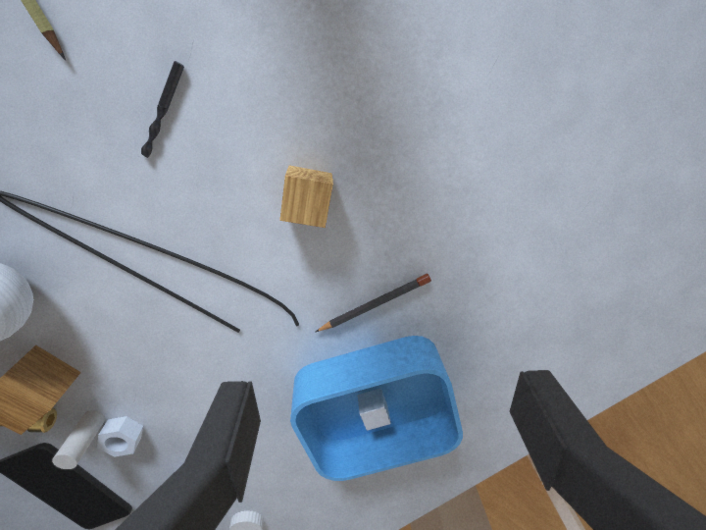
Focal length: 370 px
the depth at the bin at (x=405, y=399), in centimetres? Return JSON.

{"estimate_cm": 43.7}

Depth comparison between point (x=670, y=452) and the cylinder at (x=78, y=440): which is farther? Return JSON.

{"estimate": "point (x=670, y=452)"}

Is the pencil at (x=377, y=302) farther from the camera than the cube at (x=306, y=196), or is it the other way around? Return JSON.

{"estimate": "pencil"}

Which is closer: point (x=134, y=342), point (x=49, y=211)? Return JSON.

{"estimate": "point (x=49, y=211)"}

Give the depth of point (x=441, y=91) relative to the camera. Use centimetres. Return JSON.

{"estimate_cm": 29.0}

